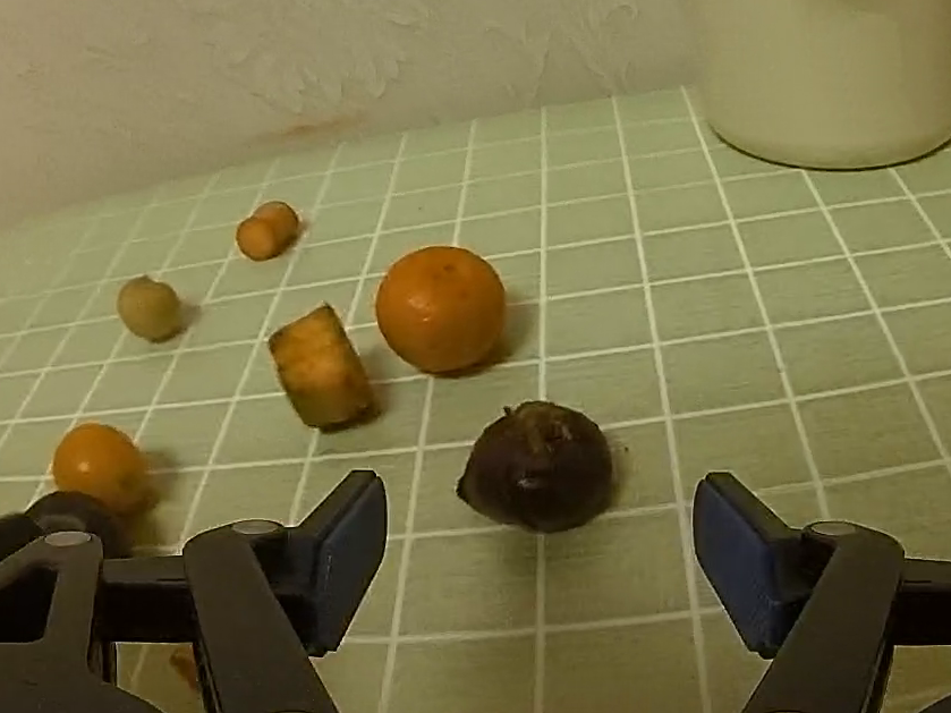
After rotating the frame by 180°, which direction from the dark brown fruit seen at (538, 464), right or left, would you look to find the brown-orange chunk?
right

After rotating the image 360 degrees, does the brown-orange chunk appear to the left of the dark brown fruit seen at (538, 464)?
yes

